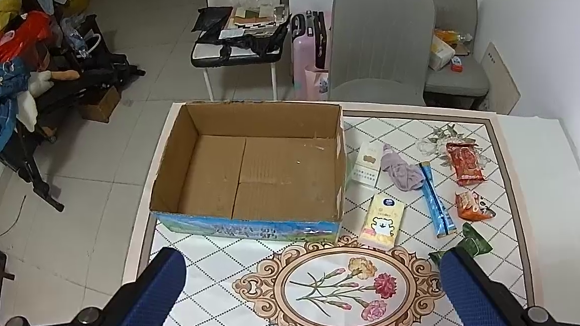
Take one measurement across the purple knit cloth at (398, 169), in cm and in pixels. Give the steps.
True size: about 10.2 cm
Edge pixels: (382, 158), (421, 186)
Apparent size = sqrt((421 - 382)^2 + (186 - 158)^2) = 48 px
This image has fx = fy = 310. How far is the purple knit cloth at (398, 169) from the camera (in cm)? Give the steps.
Depth = focal length * true size / apparent size = 310 * 10.2 / 48 = 65.9 cm
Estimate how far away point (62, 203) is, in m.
1.332
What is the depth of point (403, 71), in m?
1.143
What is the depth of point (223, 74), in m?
1.851
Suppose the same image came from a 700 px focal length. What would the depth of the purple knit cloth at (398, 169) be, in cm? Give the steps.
Depth = focal length * true size / apparent size = 700 * 10.2 / 48 = 148.7 cm
